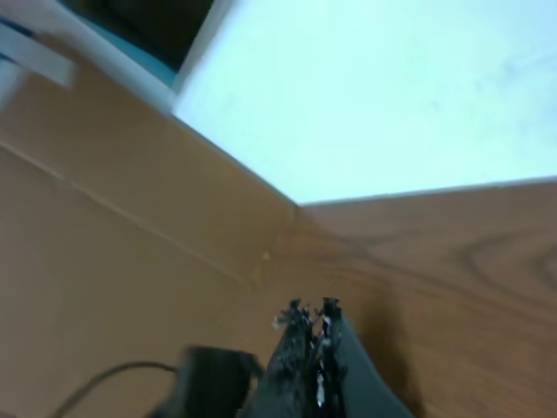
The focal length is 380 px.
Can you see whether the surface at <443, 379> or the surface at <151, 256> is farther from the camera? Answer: the surface at <151, 256>
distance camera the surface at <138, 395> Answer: 0.768 m
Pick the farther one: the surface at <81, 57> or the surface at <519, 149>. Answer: the surface at <81, 57>
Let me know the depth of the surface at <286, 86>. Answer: 0.526 m
